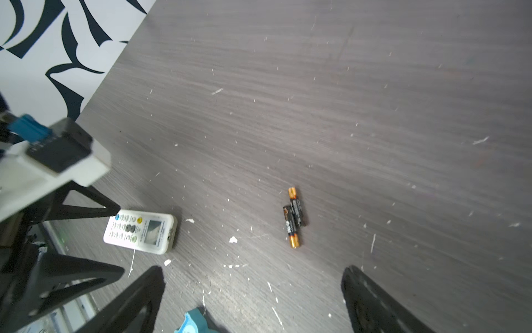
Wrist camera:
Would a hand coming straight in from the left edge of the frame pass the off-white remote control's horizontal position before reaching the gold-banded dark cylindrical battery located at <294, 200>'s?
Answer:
yes
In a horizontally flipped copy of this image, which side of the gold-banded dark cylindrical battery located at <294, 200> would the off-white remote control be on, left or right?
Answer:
right
